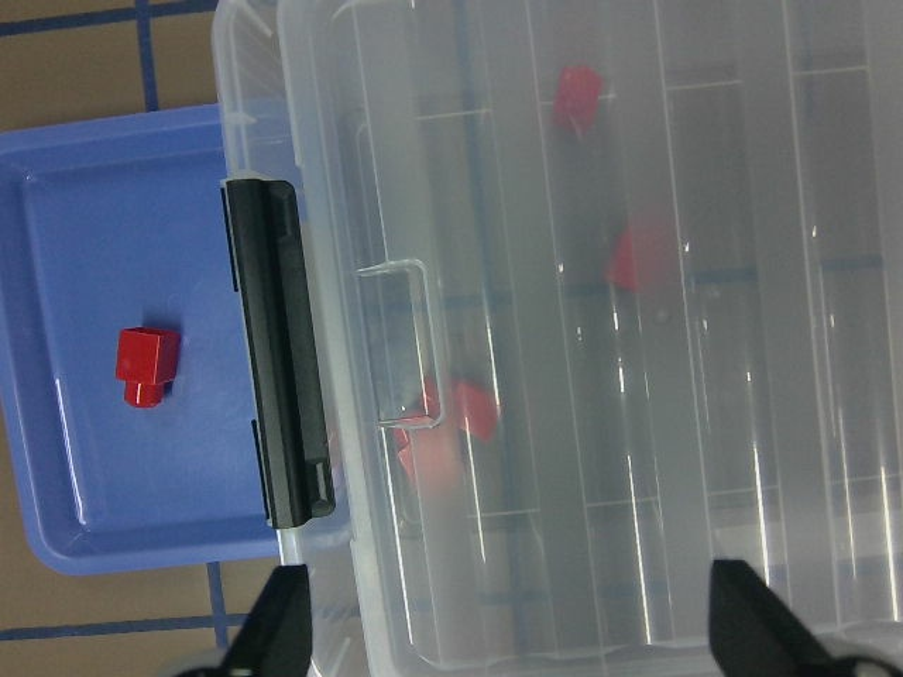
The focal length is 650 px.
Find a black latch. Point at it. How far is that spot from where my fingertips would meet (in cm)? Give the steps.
Where the fingertips would meet: at (506, 575), depth ≈ 16.0 cm
Black latch: at (278, 354), depth ≈ 32.5 cm
Forward = object depth − fingertip depth = 32.5 − 16.0 = 16.5 cm
Right of the fingertips ≈ -10.0 cm
Down from the fingertips ≈ -5.1 cm
Distance = √(forward² + right² + down²) = √(16.5² + (-10.0)² + (-5.1)²) = 20.0 cm
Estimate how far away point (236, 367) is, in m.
0.500
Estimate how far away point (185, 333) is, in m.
0.499
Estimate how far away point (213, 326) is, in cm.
49.8
